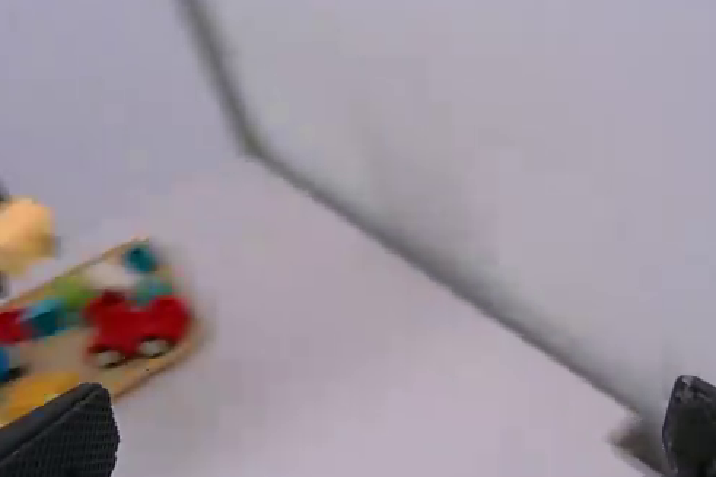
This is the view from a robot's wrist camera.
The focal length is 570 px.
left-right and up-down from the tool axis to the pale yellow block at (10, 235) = 200 mm left; 75 mm down.
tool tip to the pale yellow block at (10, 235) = 288 mm.
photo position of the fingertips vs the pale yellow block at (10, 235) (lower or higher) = Lower.
